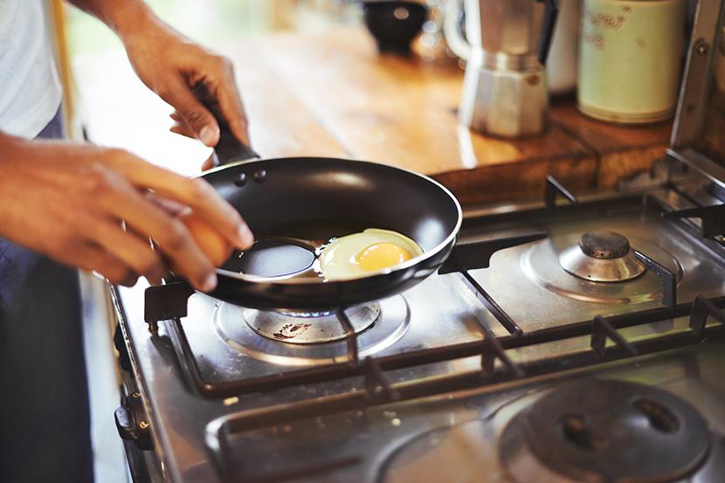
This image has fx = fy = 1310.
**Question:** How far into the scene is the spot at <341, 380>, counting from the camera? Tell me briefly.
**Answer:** Approximately 975 millimeters.

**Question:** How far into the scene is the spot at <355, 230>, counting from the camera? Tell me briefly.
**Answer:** Approximately 1118 millimeters.

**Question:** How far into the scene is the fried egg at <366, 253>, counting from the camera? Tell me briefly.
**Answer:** Approximately 1053 millimeters.

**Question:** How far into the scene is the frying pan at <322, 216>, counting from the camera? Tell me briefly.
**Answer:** Approximately 1137 millimeters.

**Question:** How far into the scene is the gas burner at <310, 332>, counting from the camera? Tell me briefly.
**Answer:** Approximately 1026 millimeters.

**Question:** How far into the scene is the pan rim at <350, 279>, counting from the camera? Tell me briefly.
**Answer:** Approximately 938 millimeters.

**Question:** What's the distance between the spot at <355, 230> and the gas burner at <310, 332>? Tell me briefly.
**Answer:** Best guess: 127 millimeters.

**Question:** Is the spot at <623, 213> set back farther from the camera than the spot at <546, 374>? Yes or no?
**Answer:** yes

